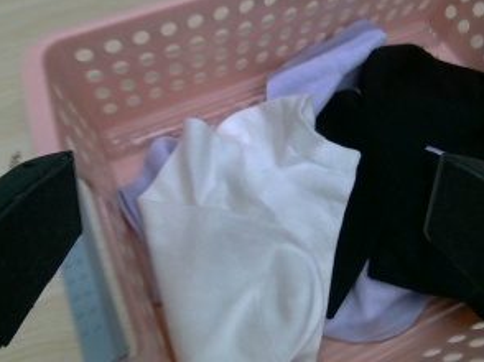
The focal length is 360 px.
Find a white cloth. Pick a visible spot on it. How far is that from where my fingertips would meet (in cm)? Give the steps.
Where the fingertips would meet: pixel (261, 185), depth ≈ 11.2 cm
White cloth: pixel (244, 199), depth ≈ 20.2 cm
Forward = object depth − fingertip depth = 20.2 − 11.2 = 9.0 cm
Right of the fingertips ≈ -0.1 cm
Down from the fingertips ≈ 1.4 cm
Total distance = √(forward² + right² + down²) = √(9.0² + (-0.1)² + 1.4²) = 9.1 cm
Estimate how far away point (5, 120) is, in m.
0.24
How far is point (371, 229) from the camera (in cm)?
19.3
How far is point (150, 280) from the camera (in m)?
0.20
